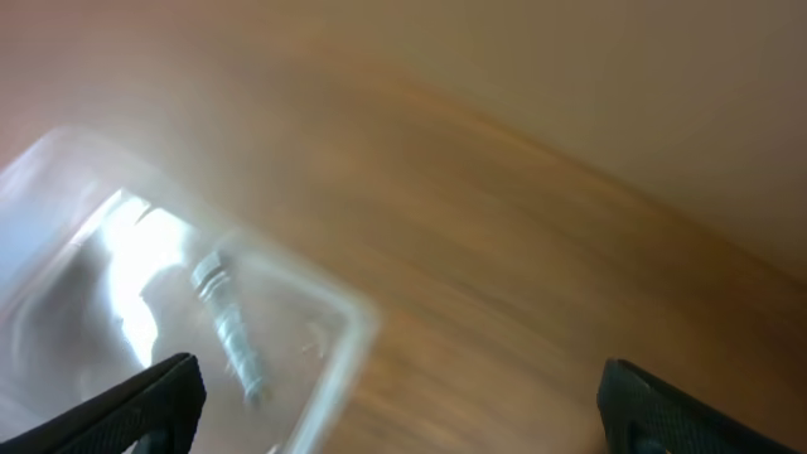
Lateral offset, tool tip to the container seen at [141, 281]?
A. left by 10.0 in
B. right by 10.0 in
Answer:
A
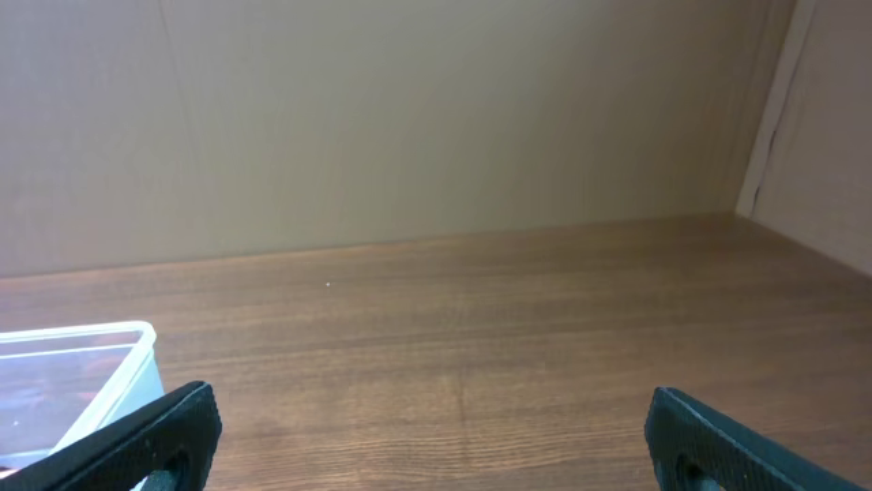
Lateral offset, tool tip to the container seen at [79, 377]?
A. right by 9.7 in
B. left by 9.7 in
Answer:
B
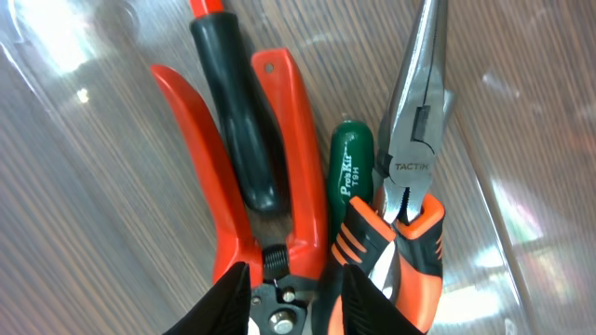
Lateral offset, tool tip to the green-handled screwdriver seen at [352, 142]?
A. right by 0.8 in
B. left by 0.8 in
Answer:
A
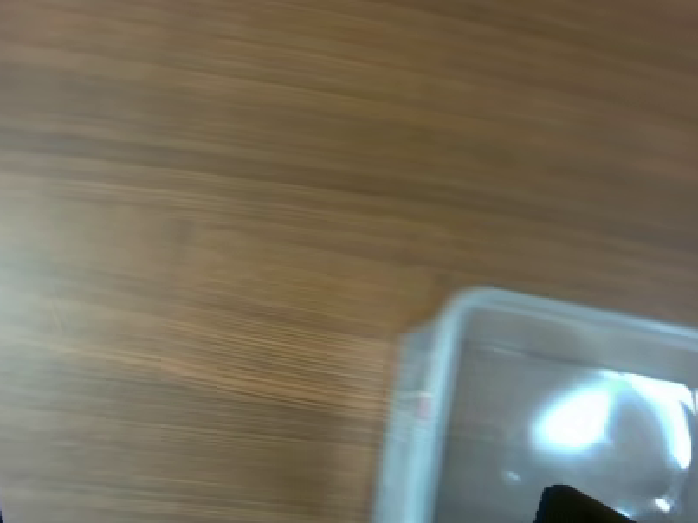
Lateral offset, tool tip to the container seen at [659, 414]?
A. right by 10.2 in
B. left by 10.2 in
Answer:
A
